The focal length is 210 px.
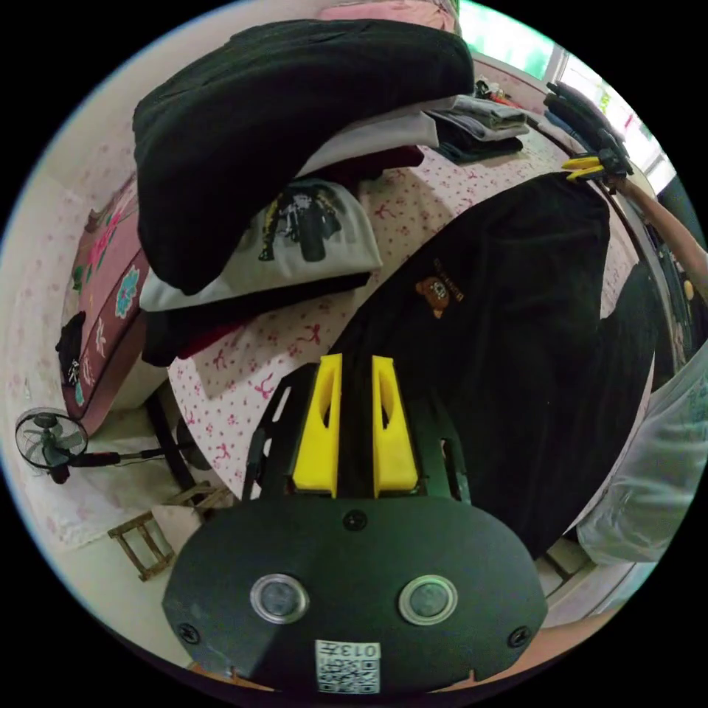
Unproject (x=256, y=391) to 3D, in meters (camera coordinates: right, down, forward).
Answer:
(-0.141, 0.046, 0.266)

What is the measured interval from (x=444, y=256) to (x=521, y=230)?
0.582 ft

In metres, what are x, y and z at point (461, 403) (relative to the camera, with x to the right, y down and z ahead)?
(0.129, 0.056, 0.236)

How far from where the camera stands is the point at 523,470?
20.1 cm

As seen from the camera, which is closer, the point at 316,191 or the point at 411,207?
the point at 316,191

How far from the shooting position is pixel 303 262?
18.6 centimetres

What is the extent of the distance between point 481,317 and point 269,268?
0.251m

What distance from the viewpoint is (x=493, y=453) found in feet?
0.727

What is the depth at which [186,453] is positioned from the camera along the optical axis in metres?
1.099

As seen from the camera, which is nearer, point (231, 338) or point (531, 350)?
point (531, 350)

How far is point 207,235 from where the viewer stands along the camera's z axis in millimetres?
86

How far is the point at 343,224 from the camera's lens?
19.5 cm

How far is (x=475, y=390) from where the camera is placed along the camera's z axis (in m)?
0.234

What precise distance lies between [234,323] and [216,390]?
0.117 meters

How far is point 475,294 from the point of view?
0.231m

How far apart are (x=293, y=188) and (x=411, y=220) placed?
0.180 meters

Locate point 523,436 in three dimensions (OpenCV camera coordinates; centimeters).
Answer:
(21.8, 10.3, 20.9)

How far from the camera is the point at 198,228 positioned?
0.079 metres

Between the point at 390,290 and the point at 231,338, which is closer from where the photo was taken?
the point at 390,290

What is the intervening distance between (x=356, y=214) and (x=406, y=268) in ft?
0.278

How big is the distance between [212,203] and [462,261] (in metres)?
0.261
